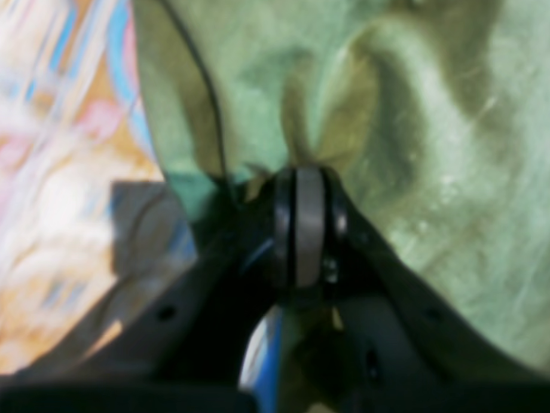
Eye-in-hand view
- does pixel 81,114 exceed 9 inches in distance from the camera
- Nope
- Which is closer: pixel 51,166, pixel 547,27?
- Pixel 51,166 is the nearer one.
- which is deeper pixel 412,305 or pixel 268,77
- Pixel 268,77, by depth.
- Tell me how far into the scene pixel 66,90 sits, measured from the camera. I need it in inches.
- That's 3.8 inches.
